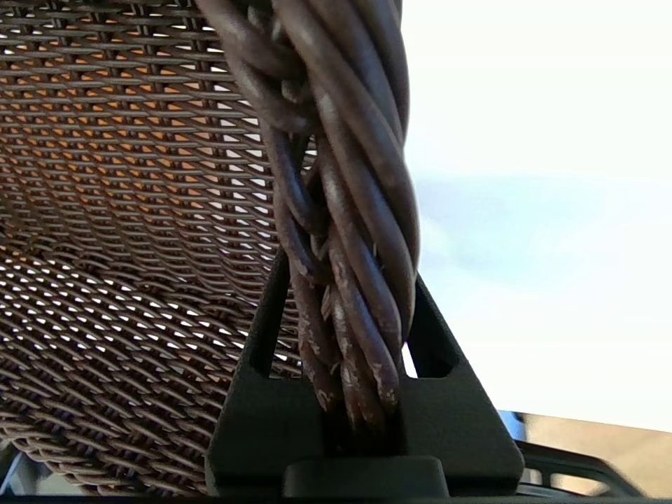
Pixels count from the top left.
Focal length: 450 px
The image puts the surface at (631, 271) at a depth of 0.377 m.
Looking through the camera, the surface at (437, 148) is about 0.406 m away.
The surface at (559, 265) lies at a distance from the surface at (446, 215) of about 0.100 m.
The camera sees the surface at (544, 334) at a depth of 0.412 m.
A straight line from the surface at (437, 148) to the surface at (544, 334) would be 0.188 m long.
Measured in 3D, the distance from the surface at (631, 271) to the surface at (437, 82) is 0.216 m.
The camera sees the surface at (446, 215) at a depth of 0.418 m.
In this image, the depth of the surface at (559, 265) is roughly 0.395 m.
